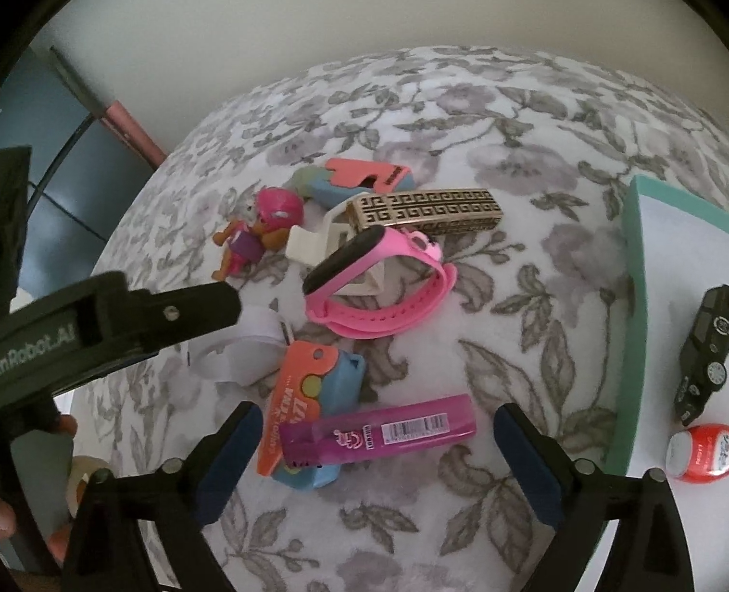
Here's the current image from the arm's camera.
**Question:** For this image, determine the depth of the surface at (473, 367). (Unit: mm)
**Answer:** Depth: 124mm.

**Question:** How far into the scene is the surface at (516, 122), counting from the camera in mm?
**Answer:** Its depth is about 183mm.

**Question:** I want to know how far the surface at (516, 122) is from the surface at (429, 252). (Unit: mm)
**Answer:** Straight line: 166mm.

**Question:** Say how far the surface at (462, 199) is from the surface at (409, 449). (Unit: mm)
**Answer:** Around 122mm.

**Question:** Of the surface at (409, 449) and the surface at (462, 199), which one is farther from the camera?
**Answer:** That would be the surface at (462, 199).

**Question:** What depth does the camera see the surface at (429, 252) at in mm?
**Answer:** About 118mm.

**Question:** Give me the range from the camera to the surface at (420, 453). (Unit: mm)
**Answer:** The surface at (420, 453) sits about 115mm away.

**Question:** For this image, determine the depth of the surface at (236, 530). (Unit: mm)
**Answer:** About 123mm.

